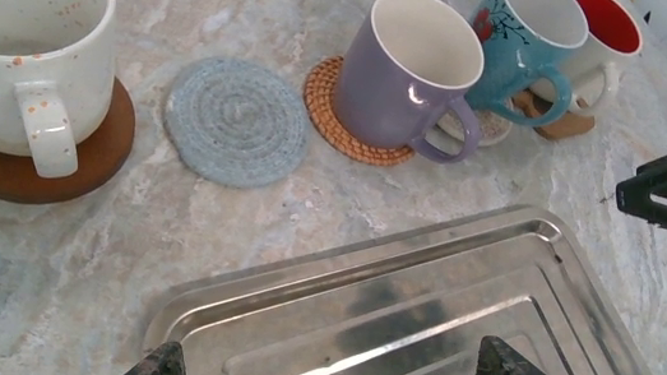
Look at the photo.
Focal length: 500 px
### Would the centre of the photo get closer to the white cup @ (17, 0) if the white cup were nudged slightly rightward?
yes

### Would turning the camera right swing it toward or away from the white cup?
away from

